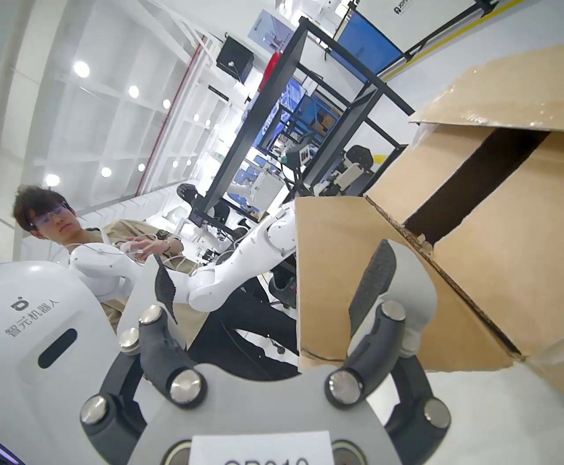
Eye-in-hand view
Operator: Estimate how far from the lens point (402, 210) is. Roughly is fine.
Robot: About 11 in.
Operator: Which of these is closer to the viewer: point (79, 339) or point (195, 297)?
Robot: That would be point (79, 339).
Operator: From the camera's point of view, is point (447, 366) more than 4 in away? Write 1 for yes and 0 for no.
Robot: 1
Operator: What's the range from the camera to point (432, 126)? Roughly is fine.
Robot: It's 12 in away.
